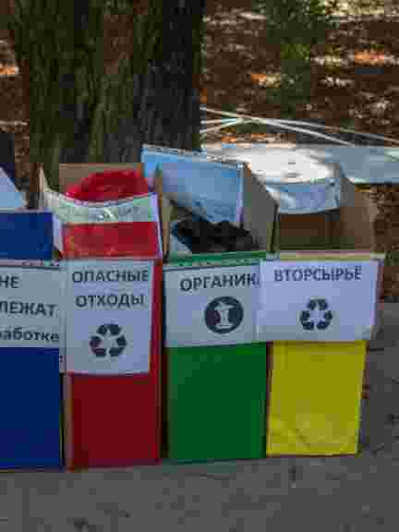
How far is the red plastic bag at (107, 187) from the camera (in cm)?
394.7
